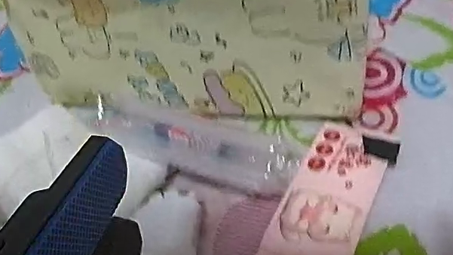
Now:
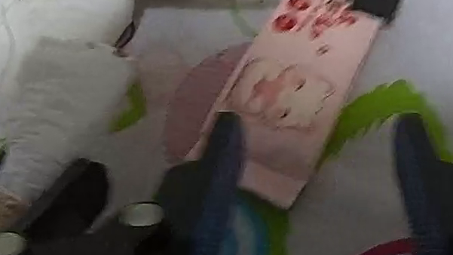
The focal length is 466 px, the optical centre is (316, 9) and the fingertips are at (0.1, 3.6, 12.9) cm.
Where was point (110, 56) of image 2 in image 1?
[182, 196]
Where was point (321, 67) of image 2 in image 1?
[349, 196]
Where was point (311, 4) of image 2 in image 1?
[334, 149]
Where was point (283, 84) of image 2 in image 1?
[322, 209]
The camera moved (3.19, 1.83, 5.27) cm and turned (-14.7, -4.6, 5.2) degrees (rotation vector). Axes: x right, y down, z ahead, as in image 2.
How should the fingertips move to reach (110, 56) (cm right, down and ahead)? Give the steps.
In image 1: (182, 196)
Lens distortion: significant, but it mostly cancels in the depth
With the camera's turn undone = (182, 196) rotated by (14.7, 4.6, -5.2) degrees = (240, 74)
Parallax in x = 240 − 110 = 130 px
Pixels from centre = 240 − 316 = -76 px
Depth = (focal length × move right − pixels from centre × move ahead) ÷ parallax = (466 × 3.19 − (-76) × 5.27) ÷ 130 = (1486.54 − (-400.52)) ÷ 130 = 1887.06 ÷ 130 = 14.5 cm
Right of the camera ≈ -6.9 cm
Down from the camera ≈ 1.6 cm
From the fingertips = (right, down, depth) − fingertips = (-6.9, 1.6, 14.5) − (0.1, 3.6, 12.9) = (-7.0, -2.0, 1.6) cm
Between the fingers? no
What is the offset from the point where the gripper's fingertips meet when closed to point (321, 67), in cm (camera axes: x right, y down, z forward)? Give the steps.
In image 1: (349, 196)
Lens distortion: significant, but it mostly cancels in the depth
With the camera's turn undone = (349, 196) rotated by (14.7, 4.6, -5.2) degrees = (394, 64)
Parallax in x = 394 − 321 = 73 px
Pixels from centre = 394 − 316 = 78 px
Depth = (focal length × move right − pixels from centre × move ahead) ÷ parallax = (466 × 3.19 − 78 × 5.27) ÷ 73 = (1486.54 − 411.06) ÷ 73 = 1075.48 ÷ 73 = 14.7 cm
Right of the camera = (x − centre x) × depth ÷ focal length = (321 − 316) × 14.7 ÷ 466 = 0.2 cm
Down from the camera = (y − centre y) × depth ÷ focal length = (67 − 9) × 14.7 ÷ 466 = 1.8 cm
From the fingertips = (right, down, depth) − fingertips = (0.2, 1.8, 14.7) − (0.1, 3.6, 12.9) = (0.1, -1.8, 1.8) cm
Between the fingers? no
